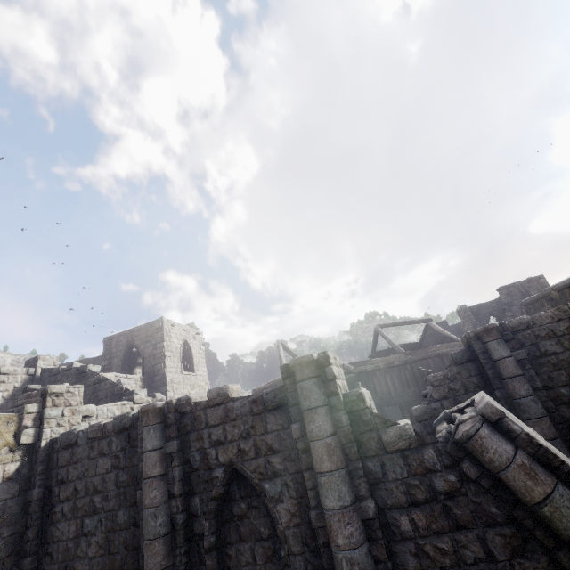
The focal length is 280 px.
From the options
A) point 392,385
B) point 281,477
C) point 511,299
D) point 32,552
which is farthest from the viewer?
point 511,299

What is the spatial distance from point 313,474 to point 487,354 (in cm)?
762

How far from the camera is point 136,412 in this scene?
864 centimetres

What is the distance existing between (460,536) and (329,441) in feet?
8.95

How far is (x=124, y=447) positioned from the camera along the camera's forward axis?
8.41 meters

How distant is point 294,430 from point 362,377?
15360 millimetres

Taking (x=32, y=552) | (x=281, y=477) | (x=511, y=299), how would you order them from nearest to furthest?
(x=281, y=477) < (x=32, y=552) < (x=511, y=299)

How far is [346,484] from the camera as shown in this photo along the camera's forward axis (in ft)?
18.9

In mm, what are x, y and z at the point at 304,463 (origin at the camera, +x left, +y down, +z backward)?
(-424, 3953, -6309)

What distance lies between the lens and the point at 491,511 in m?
5.19

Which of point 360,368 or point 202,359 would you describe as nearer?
point 360,368

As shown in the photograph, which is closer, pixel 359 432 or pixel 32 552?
pixel 359 432

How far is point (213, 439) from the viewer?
7.50m

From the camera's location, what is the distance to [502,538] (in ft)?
16.5

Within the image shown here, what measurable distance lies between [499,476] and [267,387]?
1478cm

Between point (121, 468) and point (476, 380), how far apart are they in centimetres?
1170

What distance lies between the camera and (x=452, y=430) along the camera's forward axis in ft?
18.9

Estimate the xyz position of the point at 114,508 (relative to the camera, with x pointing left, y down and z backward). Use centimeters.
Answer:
(473, 621, -790)

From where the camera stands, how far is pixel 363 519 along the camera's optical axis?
18.3 ft

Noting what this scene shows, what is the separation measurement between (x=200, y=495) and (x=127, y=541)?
2.49 metres

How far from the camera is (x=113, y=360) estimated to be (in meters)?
23.5

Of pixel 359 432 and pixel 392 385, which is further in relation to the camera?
pixel 392 385

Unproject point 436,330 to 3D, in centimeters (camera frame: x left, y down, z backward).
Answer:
(-1325, 400, -2486)
